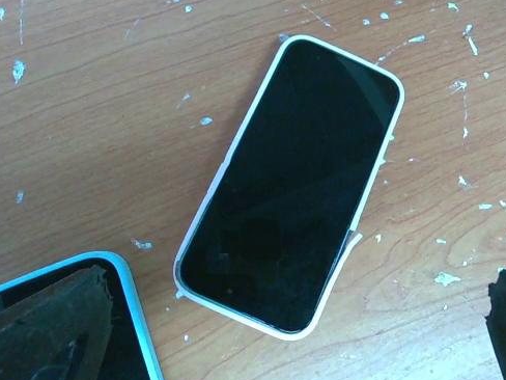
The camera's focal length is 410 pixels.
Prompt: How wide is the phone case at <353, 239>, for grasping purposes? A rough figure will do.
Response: 8 cm.

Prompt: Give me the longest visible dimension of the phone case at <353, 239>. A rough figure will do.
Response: 15 cm.

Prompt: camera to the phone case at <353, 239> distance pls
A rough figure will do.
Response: 20 cm.

